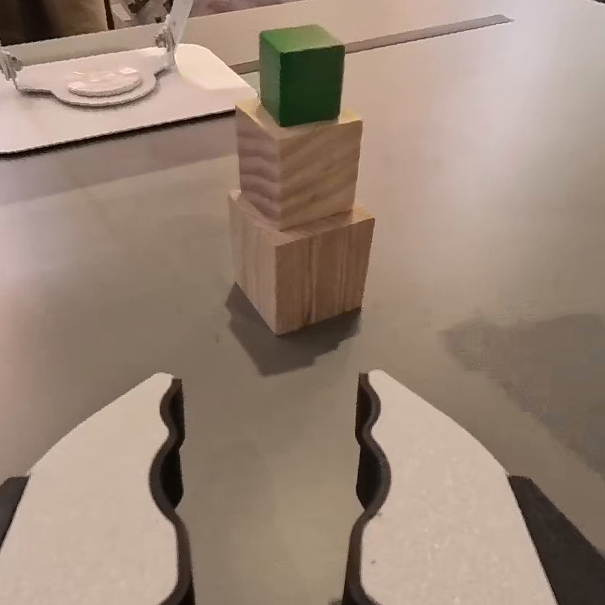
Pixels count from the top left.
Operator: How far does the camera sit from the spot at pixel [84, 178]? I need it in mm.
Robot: ~381 mm
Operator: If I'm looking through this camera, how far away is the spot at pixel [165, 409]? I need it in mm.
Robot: ~107 mm
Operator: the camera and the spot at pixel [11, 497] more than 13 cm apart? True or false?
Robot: false
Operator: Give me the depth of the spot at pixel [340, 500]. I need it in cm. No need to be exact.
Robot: ~19 cm
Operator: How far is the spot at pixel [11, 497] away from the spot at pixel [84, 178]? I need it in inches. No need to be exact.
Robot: ~13 in
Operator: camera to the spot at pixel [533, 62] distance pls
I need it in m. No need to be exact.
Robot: ~0.57 m
